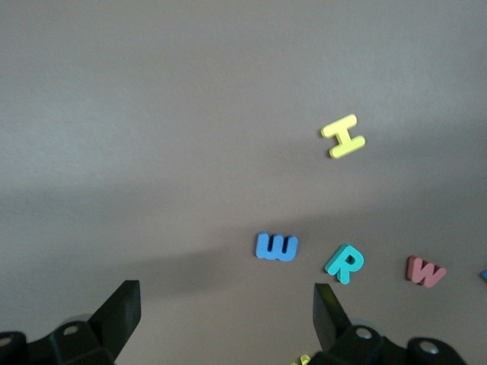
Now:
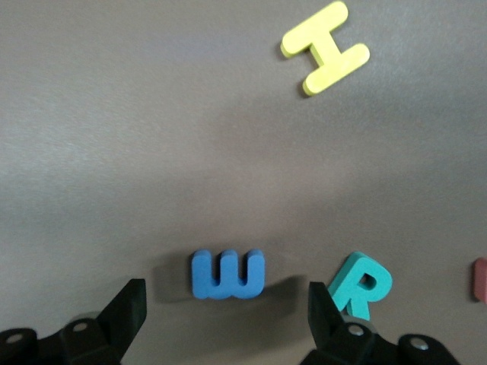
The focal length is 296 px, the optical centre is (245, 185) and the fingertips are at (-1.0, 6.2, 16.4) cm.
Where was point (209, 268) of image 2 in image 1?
[267, 242]
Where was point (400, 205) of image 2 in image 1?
[372, 220]
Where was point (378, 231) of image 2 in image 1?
[359, 233]
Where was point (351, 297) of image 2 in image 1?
[340, 267]
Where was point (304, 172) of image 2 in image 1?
[324, 196]
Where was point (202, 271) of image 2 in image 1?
[263, 242]
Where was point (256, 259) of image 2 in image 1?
[292, 240]
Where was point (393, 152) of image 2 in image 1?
[371, 191]
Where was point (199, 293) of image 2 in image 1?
[259, 255]
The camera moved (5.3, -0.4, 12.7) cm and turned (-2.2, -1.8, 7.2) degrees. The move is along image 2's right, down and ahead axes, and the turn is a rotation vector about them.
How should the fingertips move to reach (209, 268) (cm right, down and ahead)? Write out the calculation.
Match in image 1: (267, 242)
Lens distortion: small
Without the rotation = (267, 242) rotated by (2.2, 1.8, -7.2) degrees = (282, 227)
Shift in x = 282 - 209 = 73 px
Pixels from centre = 282 - 245 = 37 px
Depth = (focal length * move right - pixels from centre * move ahead) / shift = (296 * 5.3 - 37 * 12.7) / 73 = (1568.8 - 469.9) / 73 = 1098.9 / 73 = 15.1 cm
Right of the camera = (x - centre x) * depth / focal length = (209 - 245) * 15.1 / 296 = -1.8 cm
Down from the camera = (y - centre y) * depth / focal length = (268 - 185) * 15.1 / 296 = 4.2 cm
From the fingertips = (right, down, depth) - fingertips = (-1.8, 4.2, 15.1) - (-1.0, 6.2, 16.4) = (-0.8, -2.0, -1.3) cm
If I closed now, would that point be between the fingertips? no
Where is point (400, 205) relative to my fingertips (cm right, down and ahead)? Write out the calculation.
Match in image 1: (372, 220)
Lens distortion: small
Without the rotation = (372, 220) rotated by (2.2, 1.8, -7.2) degrees = (386, 192)
Shift in x = 386 - 400 = -14 px
Pixels from centre = 386 - 245 = 141 px
Depth = (focal length * move right - pixels from centre * move ahead) / shift = (296 * 5.3 - 141 * 12.7) / (-14) = (1568.8 - 1790.7) / (-14) = -221.9 / (-14) = 15.8 cm
Right of the camera = (x - centre x) * depth / focal length = (400 - 245) * 15.8 / 296 = 8.3 cm
Down from the camera = (y - centre y) * depth / focal length = (205 - 185) * 15.8 / 296 = 1.1 cm
From the fingertips = (right, down, depth) - fingertips = (8.3, 1.1, 15.8) - (-1.0, 6.2, 16.4) = (9.3, -5.1, -0.6) cm
If I closed now, would that point be between the fingertips? no
